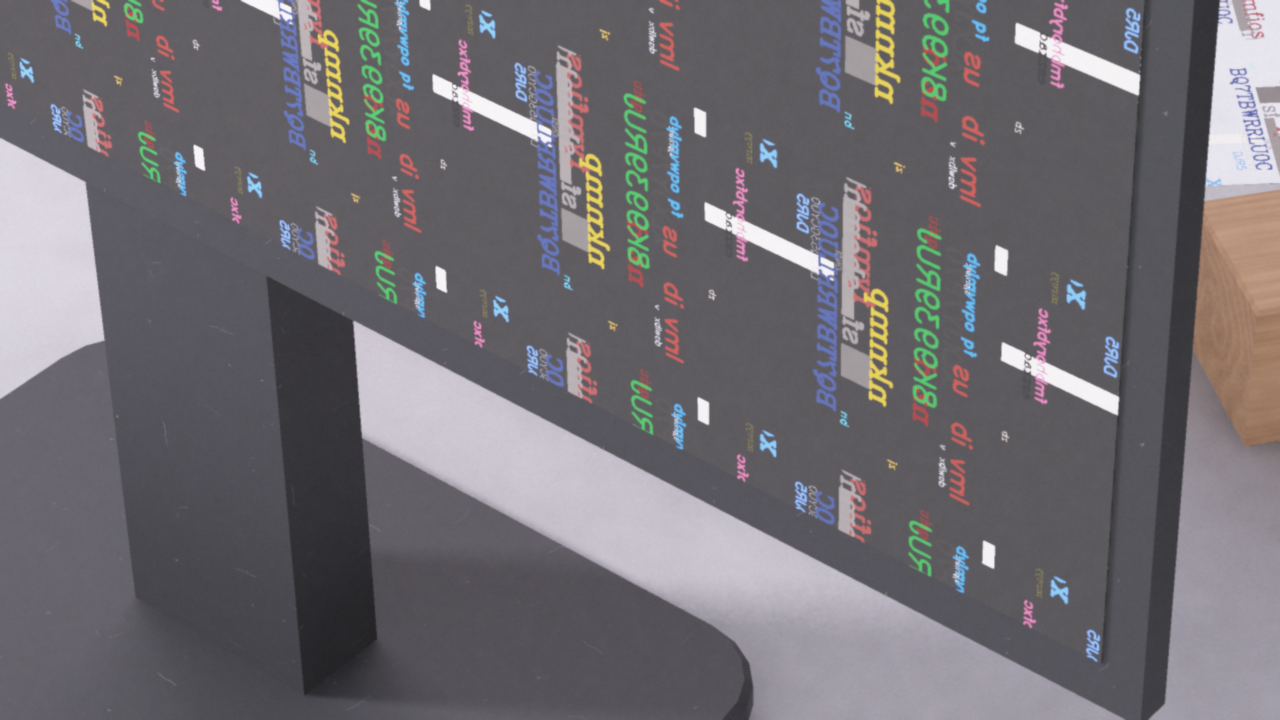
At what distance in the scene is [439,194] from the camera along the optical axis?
84.2 centimetres

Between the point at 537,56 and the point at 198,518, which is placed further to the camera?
the point at 198,518

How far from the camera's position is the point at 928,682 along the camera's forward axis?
1003mm

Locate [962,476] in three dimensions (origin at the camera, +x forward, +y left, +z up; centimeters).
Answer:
(78.0, -5.9, -2.1)

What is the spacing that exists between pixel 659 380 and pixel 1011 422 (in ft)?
0.288

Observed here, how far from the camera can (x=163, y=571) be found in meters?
1.002

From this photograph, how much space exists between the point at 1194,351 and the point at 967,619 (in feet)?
1.023

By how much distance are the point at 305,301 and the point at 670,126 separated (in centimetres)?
16.6

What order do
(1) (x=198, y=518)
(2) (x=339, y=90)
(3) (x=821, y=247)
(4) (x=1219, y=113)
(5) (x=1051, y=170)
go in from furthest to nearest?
(4) (x=1219, y=113), (1) (x=198, y=518), (2) (x=339, y=90), (3) (x=821, y=247), (5) (x=1051, y=170)

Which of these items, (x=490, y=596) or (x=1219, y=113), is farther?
(x=1219, y=113)

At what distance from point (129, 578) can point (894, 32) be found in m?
0.350

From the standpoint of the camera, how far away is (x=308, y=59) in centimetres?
84.8

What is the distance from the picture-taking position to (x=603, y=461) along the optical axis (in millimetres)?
1069

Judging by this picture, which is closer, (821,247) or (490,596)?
(821,247)

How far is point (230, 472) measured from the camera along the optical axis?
37.85 inches

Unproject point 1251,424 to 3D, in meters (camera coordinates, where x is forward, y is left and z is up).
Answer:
(1.063, -0.152, -0.016)

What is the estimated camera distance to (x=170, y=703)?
98.7 centimetres

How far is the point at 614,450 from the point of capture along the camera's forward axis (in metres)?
0.846

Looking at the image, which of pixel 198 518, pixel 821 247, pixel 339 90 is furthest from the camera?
pixel 198 518

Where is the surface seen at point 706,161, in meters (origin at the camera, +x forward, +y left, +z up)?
(0.783, -0.012, 0.036)

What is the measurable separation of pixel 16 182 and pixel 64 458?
134mm

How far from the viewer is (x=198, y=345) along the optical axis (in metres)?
0.944

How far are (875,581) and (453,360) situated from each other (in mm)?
107
